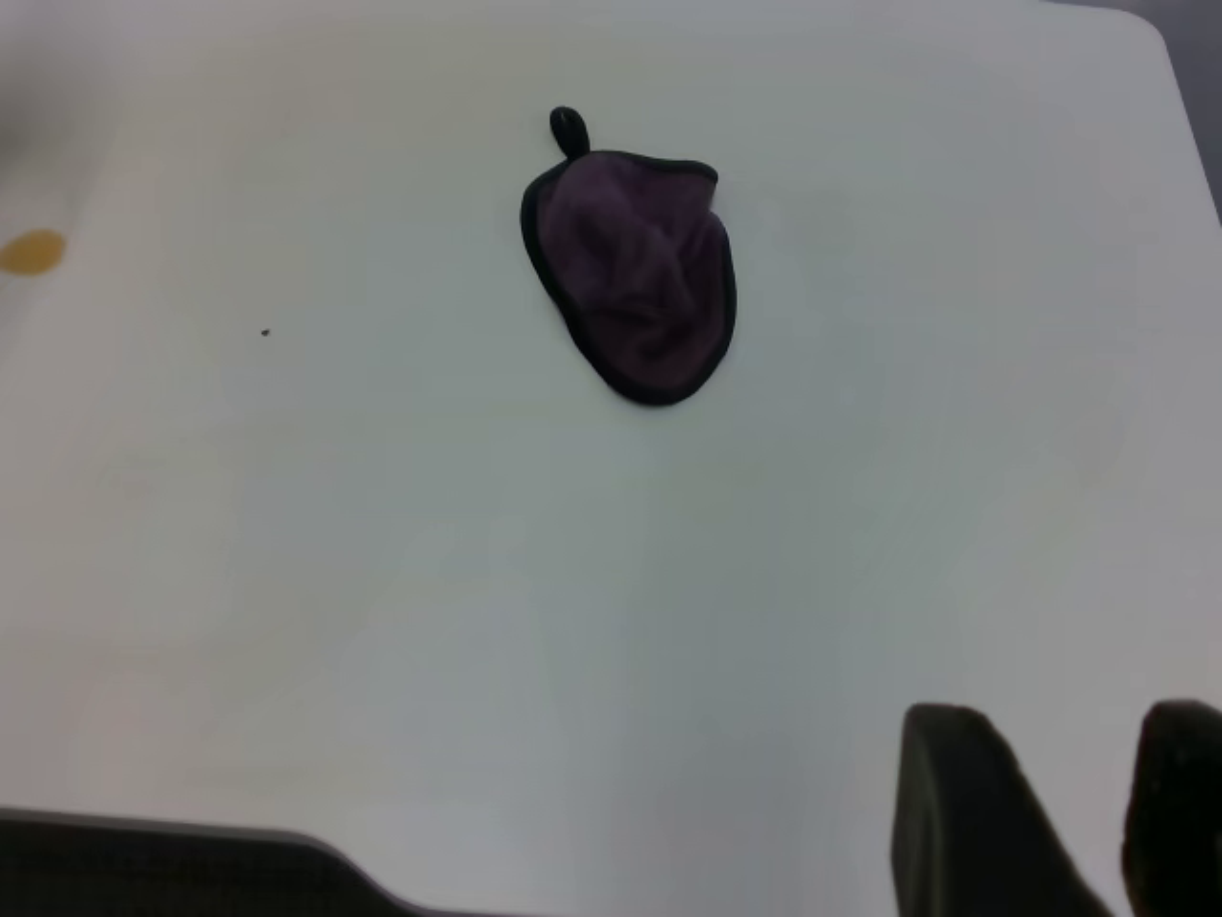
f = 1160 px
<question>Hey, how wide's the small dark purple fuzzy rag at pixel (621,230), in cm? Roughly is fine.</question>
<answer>13 centimeters</answer>
